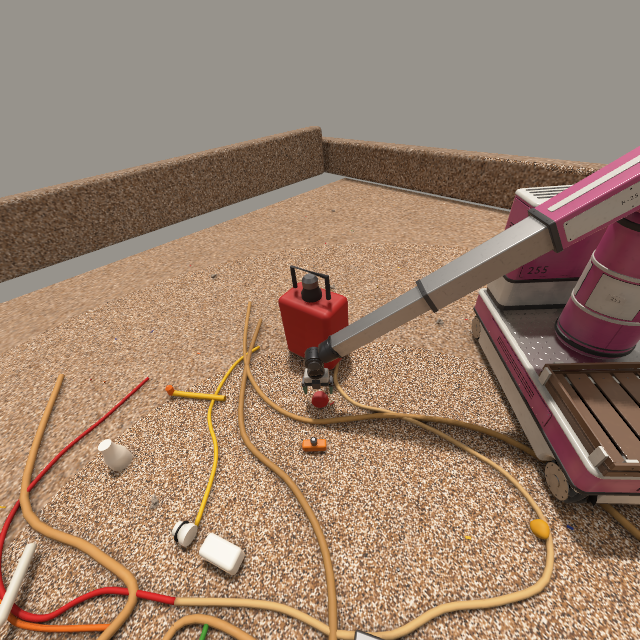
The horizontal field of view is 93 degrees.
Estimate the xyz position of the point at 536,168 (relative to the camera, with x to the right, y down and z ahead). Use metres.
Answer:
(1.686, -1.180, 2.367)

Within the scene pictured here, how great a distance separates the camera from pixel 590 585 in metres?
0.800

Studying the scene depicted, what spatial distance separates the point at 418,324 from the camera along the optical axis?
5.356 ft

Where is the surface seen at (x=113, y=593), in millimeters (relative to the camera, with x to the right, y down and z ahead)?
(-582, 771, 857)

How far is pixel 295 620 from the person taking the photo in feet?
2.609

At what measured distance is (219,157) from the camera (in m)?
3.067

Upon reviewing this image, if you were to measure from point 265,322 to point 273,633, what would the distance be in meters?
1.269

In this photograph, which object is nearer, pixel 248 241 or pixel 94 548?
pixel 94 548

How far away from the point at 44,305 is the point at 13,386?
800 millimetres

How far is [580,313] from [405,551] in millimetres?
940

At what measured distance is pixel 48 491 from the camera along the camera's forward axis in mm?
1108

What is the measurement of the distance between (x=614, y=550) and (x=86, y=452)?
179.9cm

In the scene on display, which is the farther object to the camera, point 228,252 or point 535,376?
point 228,252

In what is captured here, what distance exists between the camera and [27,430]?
1.320 metres

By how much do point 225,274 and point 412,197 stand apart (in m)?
2.081

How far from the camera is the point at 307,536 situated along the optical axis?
936 mm

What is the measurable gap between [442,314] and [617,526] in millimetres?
1031

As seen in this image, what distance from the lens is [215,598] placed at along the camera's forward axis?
830 millimetres

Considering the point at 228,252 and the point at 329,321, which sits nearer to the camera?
the point at 329,321

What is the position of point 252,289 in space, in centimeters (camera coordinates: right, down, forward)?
(-45.2, -20.4, 203.4)

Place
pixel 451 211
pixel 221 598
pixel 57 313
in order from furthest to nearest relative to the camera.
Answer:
pixel 451 211, pixel 57 313, pixel 221 598

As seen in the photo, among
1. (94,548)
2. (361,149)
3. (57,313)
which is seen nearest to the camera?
(94,548)

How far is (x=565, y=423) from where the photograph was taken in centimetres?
88.5
